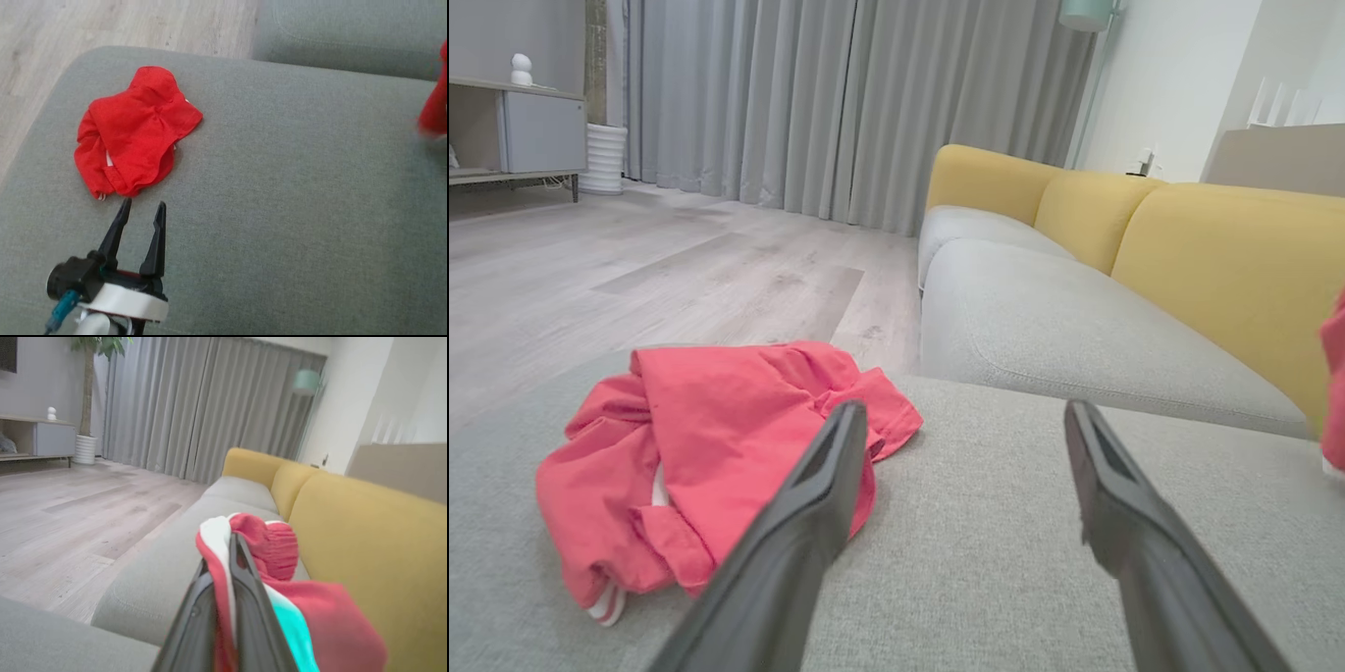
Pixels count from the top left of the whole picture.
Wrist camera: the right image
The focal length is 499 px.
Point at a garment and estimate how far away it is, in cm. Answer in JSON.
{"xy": [719, 450], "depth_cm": 26.9}
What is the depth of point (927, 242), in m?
1.947
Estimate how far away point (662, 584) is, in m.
0.198
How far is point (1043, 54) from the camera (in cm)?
333.6
